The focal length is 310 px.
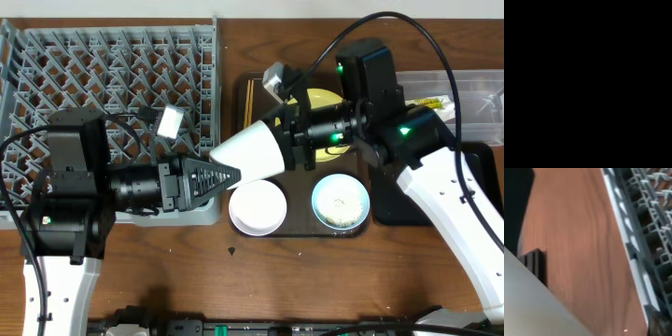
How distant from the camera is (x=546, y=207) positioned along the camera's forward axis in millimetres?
736

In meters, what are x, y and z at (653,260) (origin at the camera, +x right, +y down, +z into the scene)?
(0.099, 0.012, 0.482)

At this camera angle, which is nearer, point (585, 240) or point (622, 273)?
point (622, 273)

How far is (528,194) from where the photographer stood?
15.3 cm

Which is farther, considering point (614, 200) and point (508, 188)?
point (614, 200)

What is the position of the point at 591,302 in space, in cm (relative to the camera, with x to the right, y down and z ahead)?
(0.6, 8.1, 52.4)

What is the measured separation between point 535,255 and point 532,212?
16.6 centimetres

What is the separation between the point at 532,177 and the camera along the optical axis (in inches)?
6.21

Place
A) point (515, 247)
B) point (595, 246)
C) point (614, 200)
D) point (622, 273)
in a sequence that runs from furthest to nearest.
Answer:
point (595, 246), point (622, 273), point (614, 200), point (515, 247)

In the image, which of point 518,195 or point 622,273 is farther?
point 622,273

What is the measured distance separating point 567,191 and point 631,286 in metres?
0.322

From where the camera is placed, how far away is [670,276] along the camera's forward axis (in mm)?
455

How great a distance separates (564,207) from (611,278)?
24.3 centimetres

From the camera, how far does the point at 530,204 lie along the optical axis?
78.3 cm

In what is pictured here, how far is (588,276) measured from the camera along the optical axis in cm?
55.5

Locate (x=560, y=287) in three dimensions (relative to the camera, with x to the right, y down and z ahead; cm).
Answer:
(-5.1, 6.4, 57.7)

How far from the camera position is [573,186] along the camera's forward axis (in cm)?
72.8

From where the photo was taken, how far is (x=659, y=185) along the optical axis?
563 millimetres

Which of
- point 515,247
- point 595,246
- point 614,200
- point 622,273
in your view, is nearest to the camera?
point 515,247

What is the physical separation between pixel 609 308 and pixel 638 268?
125 millimetres

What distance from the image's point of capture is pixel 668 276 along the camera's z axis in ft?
1.521

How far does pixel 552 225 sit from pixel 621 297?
0.265 m

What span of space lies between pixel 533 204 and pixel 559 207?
0.097m
